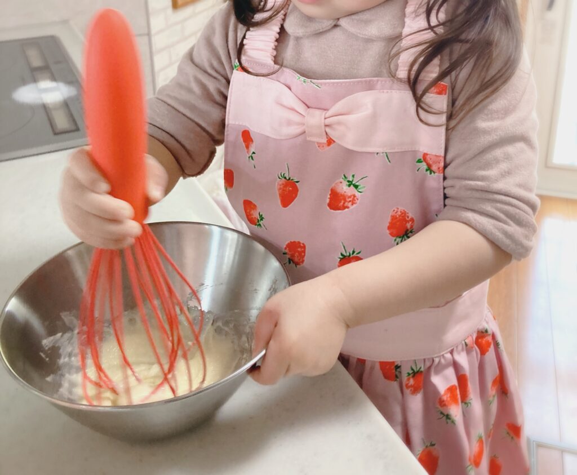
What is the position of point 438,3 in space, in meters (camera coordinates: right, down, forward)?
(0.14, -0.22, 0.54)

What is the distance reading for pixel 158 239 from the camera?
1.91ft

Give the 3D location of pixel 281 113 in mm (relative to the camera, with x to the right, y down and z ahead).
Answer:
(-8, -133, 608)

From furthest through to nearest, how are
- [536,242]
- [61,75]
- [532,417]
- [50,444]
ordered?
[536,242]
[532,417]
[61,75]
[50,444]

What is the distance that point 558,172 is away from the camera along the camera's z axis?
2043 millimetres

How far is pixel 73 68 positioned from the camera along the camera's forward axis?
1.09 meters

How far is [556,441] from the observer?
1.21 m

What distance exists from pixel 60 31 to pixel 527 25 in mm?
1421

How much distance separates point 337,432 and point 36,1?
42.9 inches

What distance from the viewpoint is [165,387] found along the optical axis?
0.51m

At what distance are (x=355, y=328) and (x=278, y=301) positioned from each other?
0.67ft

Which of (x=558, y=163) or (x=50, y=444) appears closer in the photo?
(x=50, y=444)

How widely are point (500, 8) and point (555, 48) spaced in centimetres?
154

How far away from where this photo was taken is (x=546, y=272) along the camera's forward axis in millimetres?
1672

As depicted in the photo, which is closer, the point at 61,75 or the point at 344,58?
the point at 344,58

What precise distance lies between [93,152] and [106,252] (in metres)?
0.13

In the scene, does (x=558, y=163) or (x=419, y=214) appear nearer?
(x=419, y=214)

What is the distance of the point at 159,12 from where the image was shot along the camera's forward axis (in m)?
1.32

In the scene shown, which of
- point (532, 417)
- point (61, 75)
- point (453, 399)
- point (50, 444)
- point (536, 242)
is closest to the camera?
point (50, 444)

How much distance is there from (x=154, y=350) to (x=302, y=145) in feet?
0.87

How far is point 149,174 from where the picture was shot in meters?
0.50

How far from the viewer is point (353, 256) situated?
631 millimetres

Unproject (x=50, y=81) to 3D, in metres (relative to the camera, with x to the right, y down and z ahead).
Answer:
(-0.44, -0.29, 1.05)
